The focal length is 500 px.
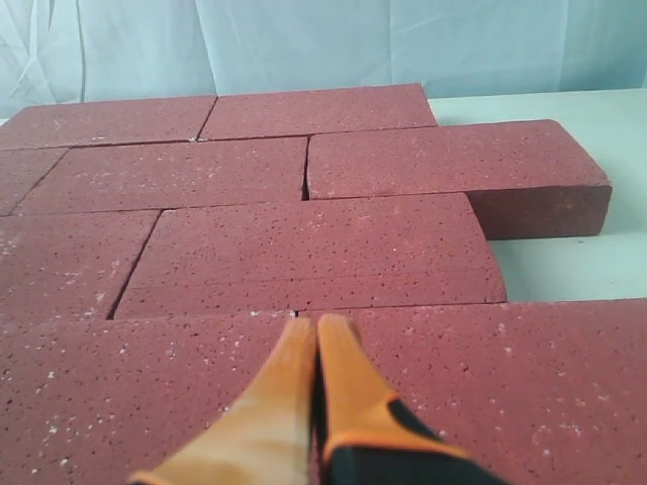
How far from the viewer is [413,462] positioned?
0.064 meters

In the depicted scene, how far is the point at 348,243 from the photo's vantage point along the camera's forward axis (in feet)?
1.123

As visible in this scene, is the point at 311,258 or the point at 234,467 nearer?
the point at 234,467

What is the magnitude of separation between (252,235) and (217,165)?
0.119 meters

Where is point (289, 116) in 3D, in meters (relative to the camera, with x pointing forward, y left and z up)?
(0.526, 0.034, 0.111)

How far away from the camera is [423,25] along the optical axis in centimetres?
63.8

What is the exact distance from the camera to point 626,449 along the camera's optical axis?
216 millimetres

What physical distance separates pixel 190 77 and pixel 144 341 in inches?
19.45

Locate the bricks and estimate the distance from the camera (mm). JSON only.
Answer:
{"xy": [304, 244], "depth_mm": 346}

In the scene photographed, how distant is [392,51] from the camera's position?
65.7 centimetres

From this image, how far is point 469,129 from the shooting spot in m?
0.469

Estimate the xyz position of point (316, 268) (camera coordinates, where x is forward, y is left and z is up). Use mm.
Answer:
(324, 3, -31)

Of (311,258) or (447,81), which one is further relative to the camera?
(447,81)

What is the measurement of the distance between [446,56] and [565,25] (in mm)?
147

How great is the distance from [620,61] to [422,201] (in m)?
0.452

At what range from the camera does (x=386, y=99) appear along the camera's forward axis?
21.46 inches

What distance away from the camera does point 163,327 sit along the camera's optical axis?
28.9 cm
